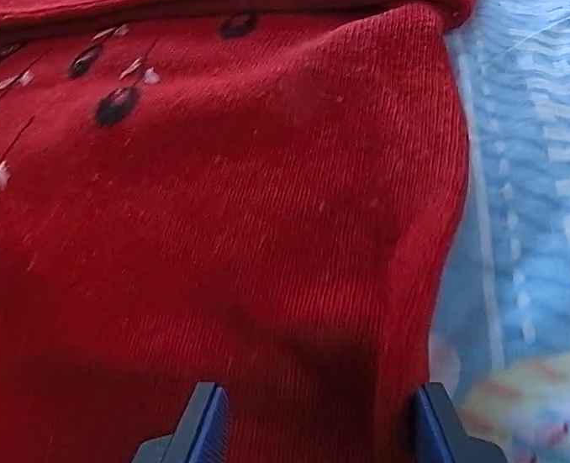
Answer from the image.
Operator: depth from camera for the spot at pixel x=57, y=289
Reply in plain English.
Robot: The depth is 16.3 centimetres.
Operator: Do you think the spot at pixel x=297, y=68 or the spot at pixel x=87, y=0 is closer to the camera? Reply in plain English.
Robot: The spot at pixel x=297, y=68, by the look of it.
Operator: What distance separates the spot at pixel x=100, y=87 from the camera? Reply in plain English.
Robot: 22.7 centimetres from the camera.
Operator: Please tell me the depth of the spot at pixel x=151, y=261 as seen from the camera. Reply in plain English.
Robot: The spot at pixel x=151, y=261 sits about 16.3 centimetres away.
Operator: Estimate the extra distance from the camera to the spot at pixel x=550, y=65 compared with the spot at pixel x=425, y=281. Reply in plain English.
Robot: Approximately 6.2 centimetres.
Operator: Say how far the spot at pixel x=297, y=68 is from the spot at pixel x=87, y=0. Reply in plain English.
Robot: Around 17.0 centimetres.
